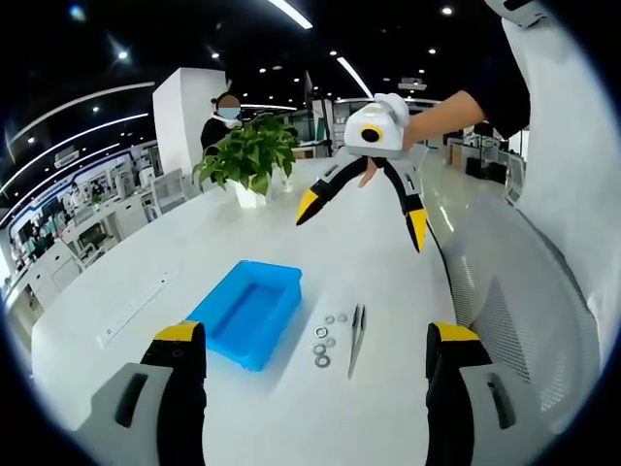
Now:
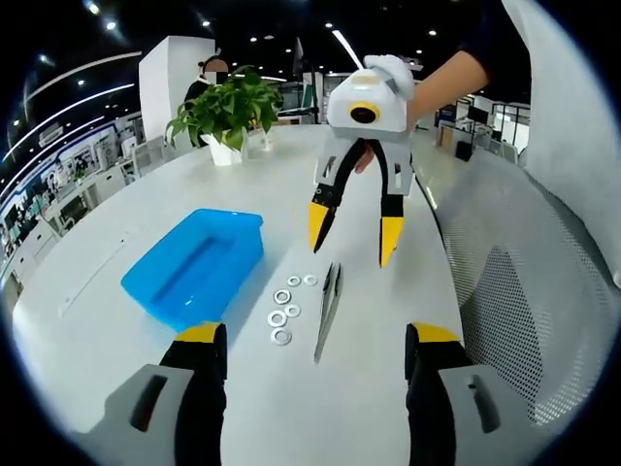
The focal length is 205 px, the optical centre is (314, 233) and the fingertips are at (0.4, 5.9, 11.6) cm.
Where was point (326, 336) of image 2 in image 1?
[356, 360]
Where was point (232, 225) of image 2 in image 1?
[274, 276]
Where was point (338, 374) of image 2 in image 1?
[365, 387]
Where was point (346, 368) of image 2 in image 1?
[371, 382]
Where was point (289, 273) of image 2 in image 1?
[325, 313]
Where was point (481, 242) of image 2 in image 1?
[479, 277]
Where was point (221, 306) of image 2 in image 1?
[273, 342]
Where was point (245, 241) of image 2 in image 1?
[287, 290]
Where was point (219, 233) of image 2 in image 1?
[261, 281]
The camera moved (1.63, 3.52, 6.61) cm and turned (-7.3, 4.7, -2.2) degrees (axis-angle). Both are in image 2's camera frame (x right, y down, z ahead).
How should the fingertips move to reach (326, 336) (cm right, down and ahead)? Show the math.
In image 1: (356, 360)
Lens distortion: too large to triangulate
Depth ≈ 17.1 cm
Right of the camera ≈ 1.1 cm
Down from the camera ≈ 9.5 cm
Offset = (right, down, depth) - fingertips = (1.1, 9.5, 17.1) - (0.4, 5.9, 11.6) = (0.7, 3.6, 5.5) cm
If I closed now, would that point be between the fingertips? no
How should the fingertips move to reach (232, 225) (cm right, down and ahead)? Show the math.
In image 1: (274, 276)
Lens distortion: too large to triangulate
Depth ≈ 26.4 cm
Right of the camera ≈ -11.2 cm
Down from the camera ≈ -1.1 cm
Offset = (right, down, depth) - fingertips = (-11.2, -1.1, 26.4) - (0.4, 5.9, 11.6) = (-11.6, -7.0, 14.8) cm
If I closed now, would that point be between the fingertips? no
